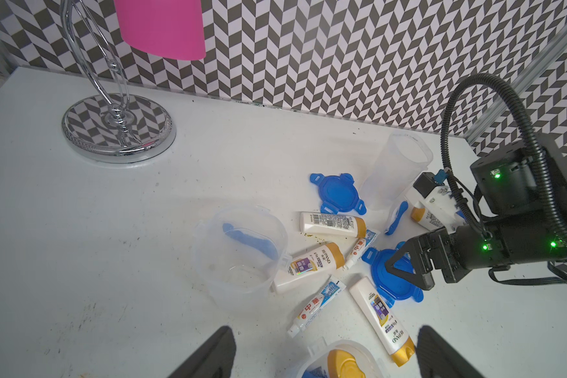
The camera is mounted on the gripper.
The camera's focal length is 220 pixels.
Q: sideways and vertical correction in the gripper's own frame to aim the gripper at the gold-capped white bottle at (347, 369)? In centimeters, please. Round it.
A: The gripper should go 3 cm to the right and 11 cm down.
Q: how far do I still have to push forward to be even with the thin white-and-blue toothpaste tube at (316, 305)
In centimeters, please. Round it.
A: Something like 16 cm.
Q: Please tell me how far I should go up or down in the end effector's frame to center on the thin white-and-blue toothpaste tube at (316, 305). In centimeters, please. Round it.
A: The gripper should go 17 cm down.
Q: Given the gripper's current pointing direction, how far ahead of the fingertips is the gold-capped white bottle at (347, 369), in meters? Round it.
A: Approximately 0.05 m.
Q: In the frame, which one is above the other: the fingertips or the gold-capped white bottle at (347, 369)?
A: In the frame, the fingertips are above the gold-capped white bottle at (347, 369).
